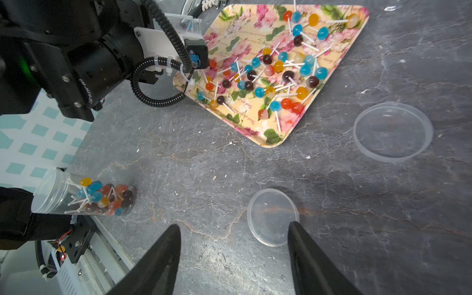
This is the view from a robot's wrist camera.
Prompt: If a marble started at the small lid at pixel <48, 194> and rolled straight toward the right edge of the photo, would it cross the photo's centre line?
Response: yes

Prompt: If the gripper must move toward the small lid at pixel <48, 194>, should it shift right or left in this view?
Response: left

